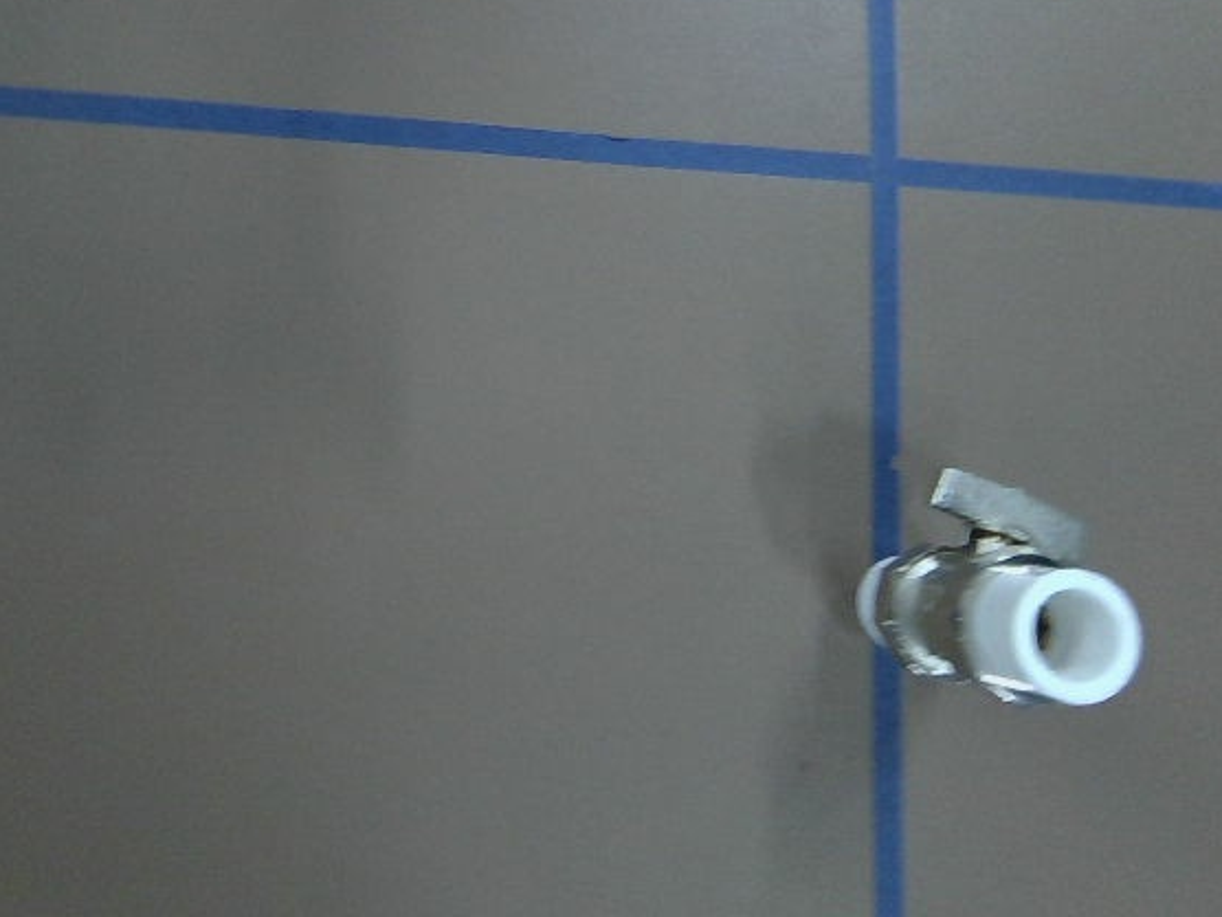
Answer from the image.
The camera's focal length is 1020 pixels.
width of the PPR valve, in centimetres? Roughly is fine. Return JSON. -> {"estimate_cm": 8}
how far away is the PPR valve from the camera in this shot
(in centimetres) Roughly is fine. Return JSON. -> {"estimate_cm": 26}
